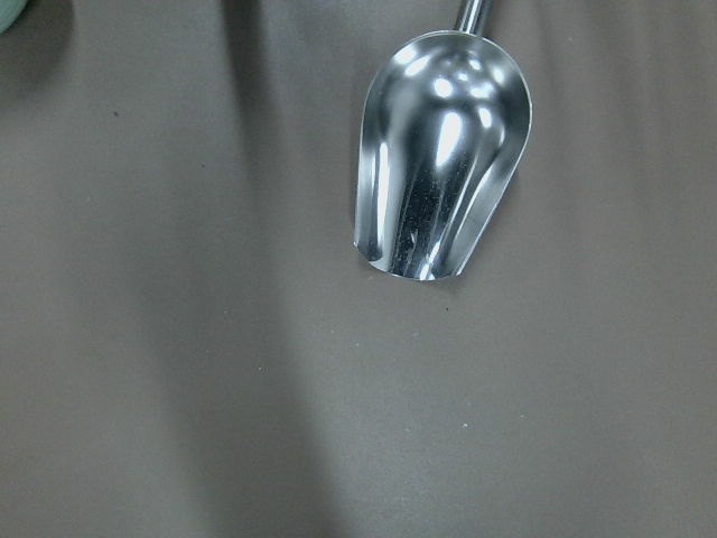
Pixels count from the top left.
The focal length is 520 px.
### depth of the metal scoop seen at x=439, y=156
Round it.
About 31 cm

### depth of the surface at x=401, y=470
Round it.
About 35 cm

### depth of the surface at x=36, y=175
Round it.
About 34 cm

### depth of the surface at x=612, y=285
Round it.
About 34 cm

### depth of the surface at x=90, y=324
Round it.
About 34 cm

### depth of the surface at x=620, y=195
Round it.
About 34 cm

